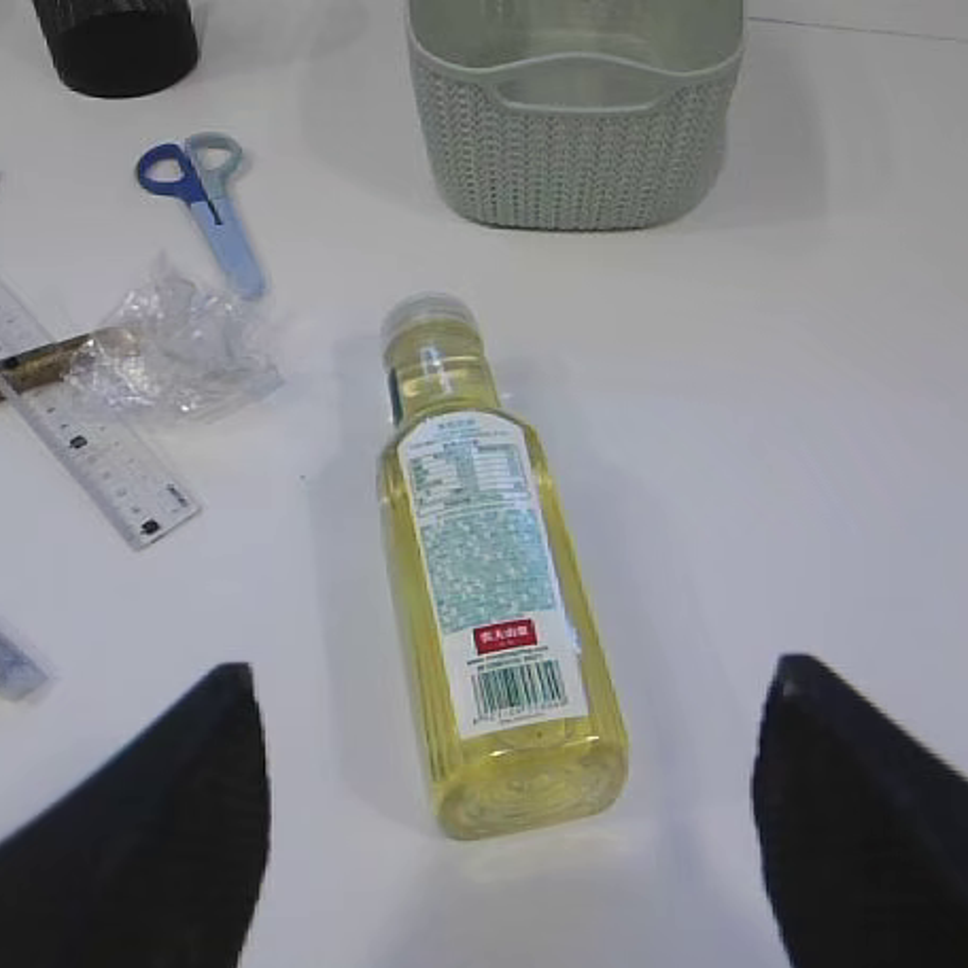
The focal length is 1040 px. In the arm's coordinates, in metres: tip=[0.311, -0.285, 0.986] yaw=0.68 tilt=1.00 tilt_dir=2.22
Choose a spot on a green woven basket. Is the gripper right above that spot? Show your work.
Green woven basket: at (578, 109)
Going straight down, the gripper lands at: (466, 966)
Offset right in the image ≈ 0.044 m
Offset up in the image ≈ 0.325 m
Image right, in the arm's axes = (cos(yaw), sin(yaw)) = (cos(0.68), sin(0.68)) = (0.778, 0.629)
Image up, in the arm's axes = (-sin(yaw), cos(yaw)) = (-0.629, 0.778)
Move = offset right · image right + offset up · image up = 0.044 · (0.778, 0.629) + 0.325 · (-0.629, 0.778) = (-0.170, 0.281) m
Target = tip + move = (0.311, -0.285) + (-0.170, 0.281) = (0.141, -0.004) m
Distance to move = √((-0.170)² + 0.281²) = 0.328 m
Lined up (within 0.02 m)? 0.328 ≥ 0.02, so no
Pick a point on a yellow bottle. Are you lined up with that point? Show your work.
Yellow bottle: at (482, 576)
Going straight down, the gripper lands at: (466, 966)
Offset right in the image ≈ 0.003 m
Offset up in the image ≈ 0.099 m
Image right, in the arm's axes = (cos(yaw), sin(yaw)) = (cos(0.68), sin(0.68)) = (0.778, 0.629)
Image up, in the arm's axes = (-sin(yaw), cos(yaw)) = (-0.629, 0.778)
Move = offset right · image right + offset up · image up = 0.003 · (0.778, 0.629) + 0.099 · (-0.629, 0.778) = (-0.060, 0.079) m
Target = tip + move = (0.311, -0.285) + (-0.060, 0.079) = (0.251, -0.206) m
Distance to move = √((-0.060)² + 0.079²) = 0.099 m
Lined up (within 0.02 m)? 0.099 ≥ 0.02, so no
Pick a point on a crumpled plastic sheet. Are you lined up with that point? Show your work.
Crumpled plastic sheet: at (177, 342)
Going straight down, the gripper lands at: (466, 966)
Offset right in the image ≈ -0.126 m
Offset up in the image ≈ 0.248 m
Image right, in the arm's axes = (cos(yaw), sin(yaw)) = (cos(0.68), sin(0.68)) = (0.778, 0.629)
Image up, in the arm's axes = (-sin(yaw), cos(yaw)) = (-0.629, 0.778)
Move = offset right · image right + offset up · image up = -0.126 · (0.778, 0.629) + 0.248 · (-0.629, 0.778) = (-0.254, 0.114) m
Target = tip + move = (0.311, -0.285) + (-0.254, 0.114) = (0.057, -0.171) m
Distance to move = √((-0.254)² + 0.114²) = 0.278 m
Lined up (within 0.02 m)? 0.278 ≥ 0.02, so no
